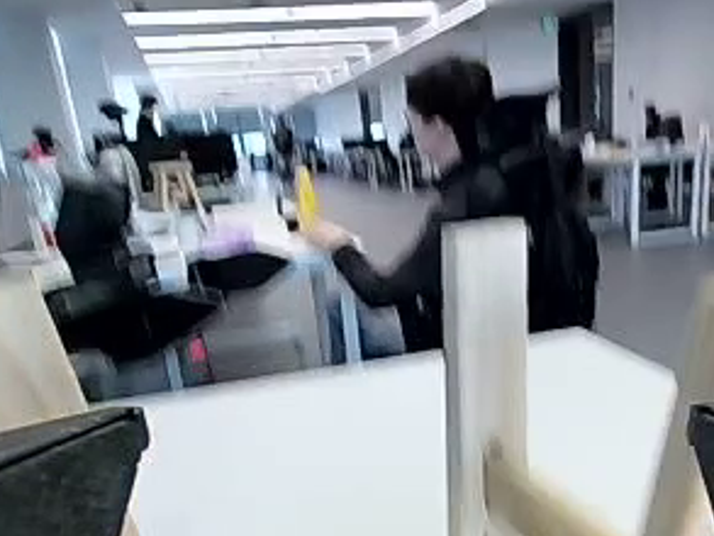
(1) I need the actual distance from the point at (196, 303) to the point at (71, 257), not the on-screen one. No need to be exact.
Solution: 7 centimetres
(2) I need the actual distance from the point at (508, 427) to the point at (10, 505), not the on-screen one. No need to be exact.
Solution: 24 centimetres
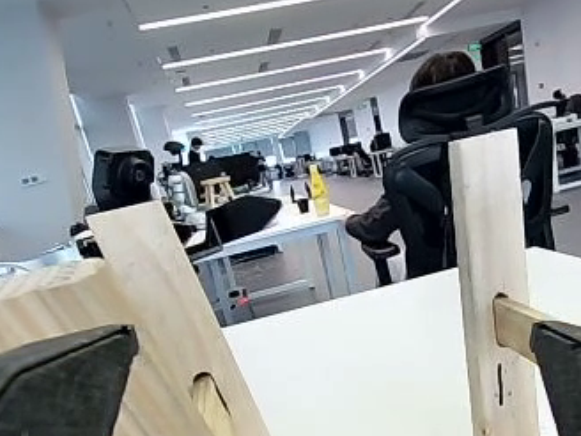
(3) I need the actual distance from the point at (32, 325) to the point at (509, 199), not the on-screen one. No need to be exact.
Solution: 19 centimetres
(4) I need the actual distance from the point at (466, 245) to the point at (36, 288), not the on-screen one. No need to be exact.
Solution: 18 centimetres
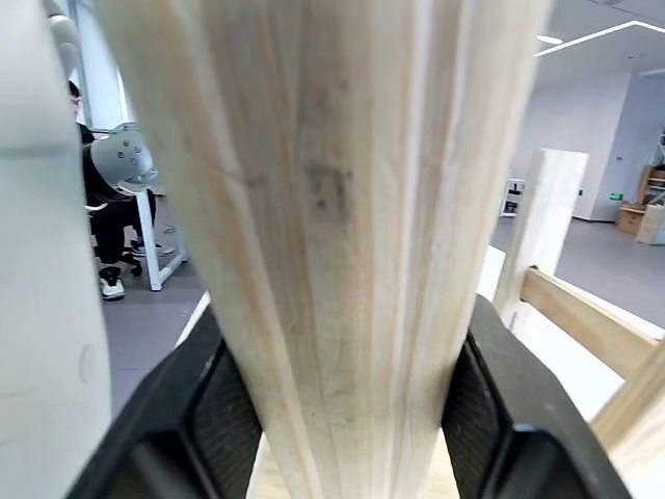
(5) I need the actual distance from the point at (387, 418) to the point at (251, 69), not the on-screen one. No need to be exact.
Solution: 6 centimetres
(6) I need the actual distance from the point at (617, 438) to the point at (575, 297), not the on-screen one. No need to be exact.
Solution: 10 centimetres
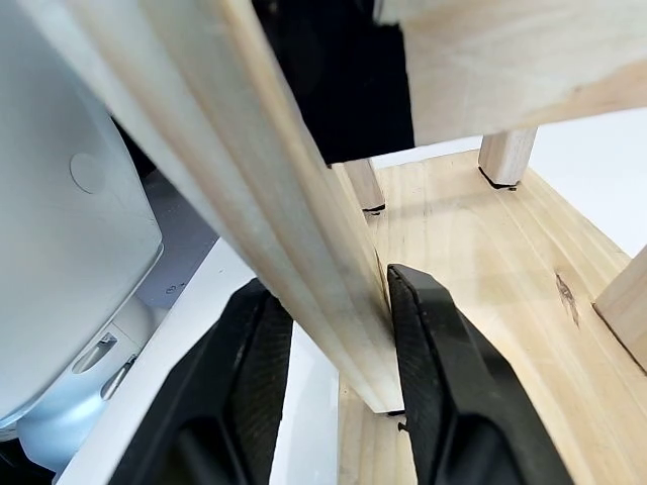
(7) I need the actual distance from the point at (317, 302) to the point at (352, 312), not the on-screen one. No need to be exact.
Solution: 1 centimetre
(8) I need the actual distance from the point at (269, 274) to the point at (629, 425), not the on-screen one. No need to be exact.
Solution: 15 centimetres
